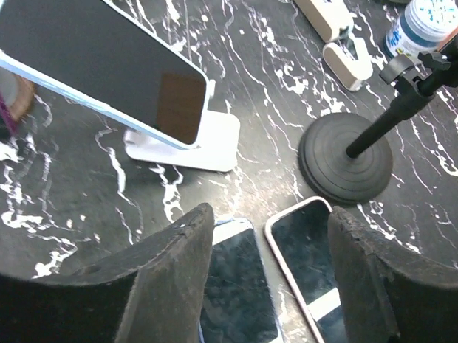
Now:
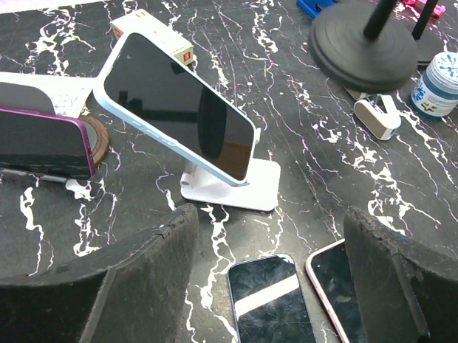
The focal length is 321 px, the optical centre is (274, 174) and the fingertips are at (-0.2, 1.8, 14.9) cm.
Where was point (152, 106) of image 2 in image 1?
[70, 58]
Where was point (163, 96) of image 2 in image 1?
[84, 45]
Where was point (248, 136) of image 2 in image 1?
[199, 92]
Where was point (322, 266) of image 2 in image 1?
[281, 230]
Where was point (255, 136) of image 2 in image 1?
[209, 91]
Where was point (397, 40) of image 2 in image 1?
out of view
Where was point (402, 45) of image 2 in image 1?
out of view
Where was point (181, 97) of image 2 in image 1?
[108, 46]
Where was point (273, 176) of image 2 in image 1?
[232, 133]
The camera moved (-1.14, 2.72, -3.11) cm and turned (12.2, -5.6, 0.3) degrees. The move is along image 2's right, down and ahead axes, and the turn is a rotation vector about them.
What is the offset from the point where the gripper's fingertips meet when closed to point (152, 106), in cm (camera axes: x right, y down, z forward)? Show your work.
Match in image 1: (70, 58)
Lens distortion: small, but the parallax is too slight for a reliable depth
Depth by eye ≈ 24.4 cm
Right of the camera = (x - centre x) * depth / focal length = (152 - 274) * 24.4 / 321 = -9.3 cm
Down from the camera = (y - centre y) * depth / focal length = (106 - 174) * 24.4 / 321 = -5.2 cm
Offset = (right, down, depth) - fingertips = (-9.3, -5.2, 24.4) - (-0.2, 1.8, 14.9) = (-9.1, -7.0, 9.5) cm
Between the fingers? no
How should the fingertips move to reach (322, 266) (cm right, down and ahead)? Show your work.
Match in image 1: (281, 230)
Lens distortion: small
Without the rotation = (281, 230) rotated by (-12.2, 5.6, -0.3) degrees = (315, 305)
Shift in y = 305 - 266 = 39 px
Pixels from centre = 305 - 174 = 131 px
Depth = (focal length * move down - pixels from centre * move ahead) / shift = (321 * 2.72 - 131 * (-3.11)) / 39 = (873.12 - (-407.41)) / 39 = 1280.53 / 39 = 32.8 cm
Right of the camera = (x - centre x) * depth / focal length = (322 - 274) * 32.8 / 321 = 4.9 cm
Down from the camera = (y - centre y) * depth / focal length = (266 - 174) * 32.8 / 321 = 9.4 cm
Offset = (right, down, depth) - fingertips = (4.9, 9.4, 32.8) - (-0.2, 1.8, 14.9) = (5.1, 7.6, 17.9) cm
Between the fingers? no
